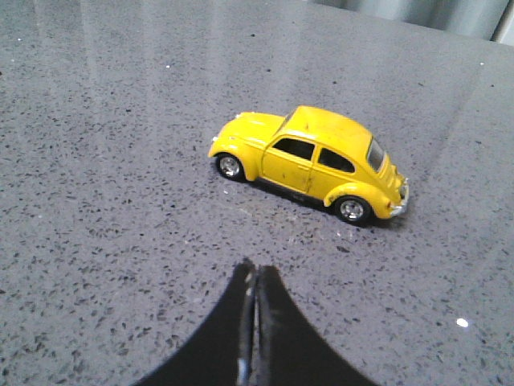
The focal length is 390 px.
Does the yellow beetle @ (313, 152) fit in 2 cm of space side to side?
No.
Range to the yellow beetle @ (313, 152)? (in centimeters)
Around 19.5 cm.
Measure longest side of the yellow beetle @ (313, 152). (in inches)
Around 4.2 in.
